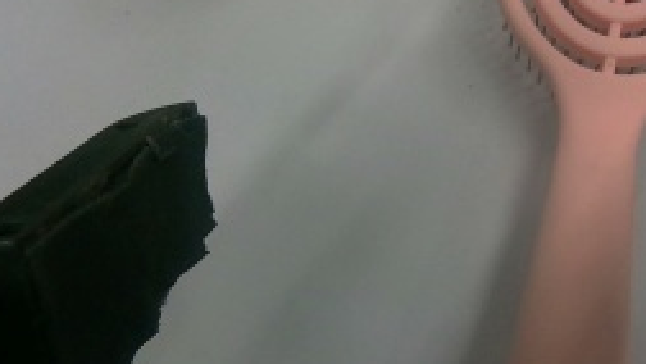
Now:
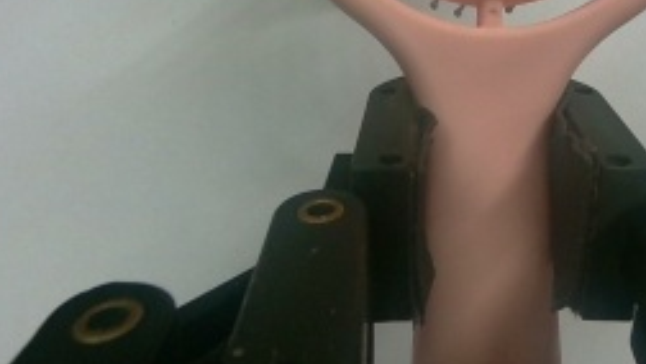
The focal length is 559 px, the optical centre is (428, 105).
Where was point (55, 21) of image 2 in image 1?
[4, 29]
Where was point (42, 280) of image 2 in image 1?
hidden
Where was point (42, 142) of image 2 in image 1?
[7, 162]
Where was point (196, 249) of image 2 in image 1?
hidden
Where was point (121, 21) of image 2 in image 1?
[72, 20]
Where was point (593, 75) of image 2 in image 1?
hidden
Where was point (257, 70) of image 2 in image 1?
[220, 54]
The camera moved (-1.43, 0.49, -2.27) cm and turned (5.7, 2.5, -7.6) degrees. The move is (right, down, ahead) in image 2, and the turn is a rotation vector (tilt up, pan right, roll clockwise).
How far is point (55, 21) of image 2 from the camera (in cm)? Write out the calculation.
Match in image 1: (4, 29)
Lens distortion: small
Corrected for the turn = (4, 29) rotated by (-5.7, -2.5, 7.6) degrees = (-19, 25)
Disparity in x = -19 - 55 = -74 px
Pixels from centre = -19 - 428 = -447 px
Depth = (focal length * move right - pixels from centre * move ahead) / disparity = (559 * (-1.43) - (-447) * (-2.27)) / (-74) = (-799.37 - 1014.69) / (-74) = -1814.06 / (-74) = 24.5 cm
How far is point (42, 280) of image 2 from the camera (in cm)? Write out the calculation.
Match in image 1: hidden, so can't triangulate
Depth: about 18.8 cm
